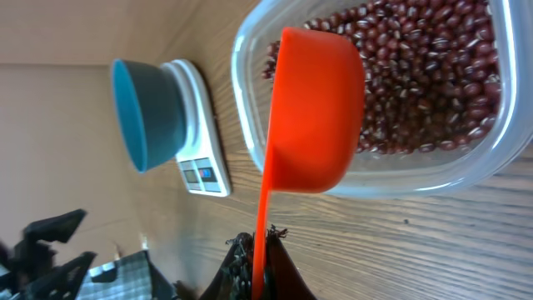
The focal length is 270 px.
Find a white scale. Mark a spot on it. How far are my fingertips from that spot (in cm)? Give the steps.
Where the fingertips would meet: at (263, 247), depth ~ 9.5 cm
White scale: at (198, 157), depth ~ 41.9 cm
Forward = object depth - fingertip depth = 41.9 - 9.5 = 32.4 cm
Right of the fingertips ~ -10.1 cm
Down from the fingertips ~ -2.0 cm
Total distance = sqrt(forward**2 + right**2 + down**2) = sqrt(32.4**2 + (-10.1)**2 + (-2.0)**2) = 34.0 cm
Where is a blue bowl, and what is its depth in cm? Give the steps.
Location: (148, 103)
Edge pixels: (137, 62), (163, 161)
Apparent size = sqrt((163 - 137)**2 + (161 - 62)**2) = 102 px
Physical size ~ 13.7 cm
Distance = focal length * physical size / apparent size = 270 * 13.7 / 102 = 36.3 cm
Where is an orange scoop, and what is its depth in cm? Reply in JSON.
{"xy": [319, 79], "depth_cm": 9.6}
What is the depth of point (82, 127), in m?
1.00
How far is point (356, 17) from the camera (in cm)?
16.2
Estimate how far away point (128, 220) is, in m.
1.11
